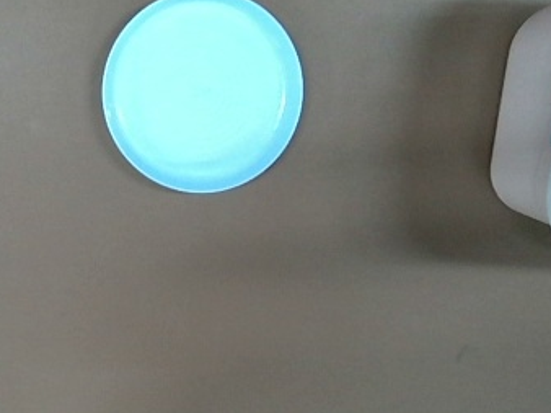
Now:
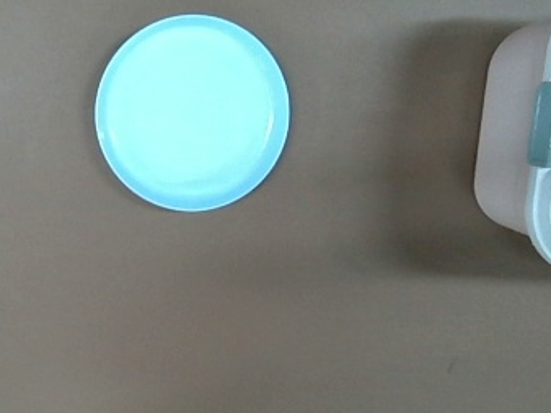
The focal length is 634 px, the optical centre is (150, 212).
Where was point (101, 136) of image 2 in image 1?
[108, 114]
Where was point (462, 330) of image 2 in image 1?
[473, 318]
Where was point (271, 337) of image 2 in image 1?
[278, 322]
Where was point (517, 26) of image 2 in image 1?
[542, 6]
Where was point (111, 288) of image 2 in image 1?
[116, 270]
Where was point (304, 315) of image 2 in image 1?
[312, 301]
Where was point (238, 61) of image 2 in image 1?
[251, 38]
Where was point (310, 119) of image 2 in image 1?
[324, 100]
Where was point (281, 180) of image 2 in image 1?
[292, 162]
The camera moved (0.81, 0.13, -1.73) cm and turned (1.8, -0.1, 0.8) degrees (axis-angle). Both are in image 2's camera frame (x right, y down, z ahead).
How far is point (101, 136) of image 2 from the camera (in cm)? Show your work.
Match in image 1: (108, 114)
Lens distortion: small
With the camera's turn undone = (108, 114) rotated by (-1.8, 0.1, -0.8) degrees = (108, 135)
Shift in x = 108 - 101 = 7 px, too small to triangulate
Estimated depth: about 60.5 cm
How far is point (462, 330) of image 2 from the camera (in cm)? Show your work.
Match in image 1: (473, 318)
Lens distortion: small
With the camera's turn undone = (473, 318) rotated by (-1.8, 0.1, -0.8) degrees = (478, 334)
Shift in x = 478 - 462 = 16 px
Pixels from centre = 478 - 150 = 328 px
Depth = (focal length * move right - pixels from centre * move ahead) / shift = (634 * 0.81 - 328 * (-1.73)) / 16 = (513.54 - (-567.44)) / 16 = 1080.98 / 16 = 67.6 cm
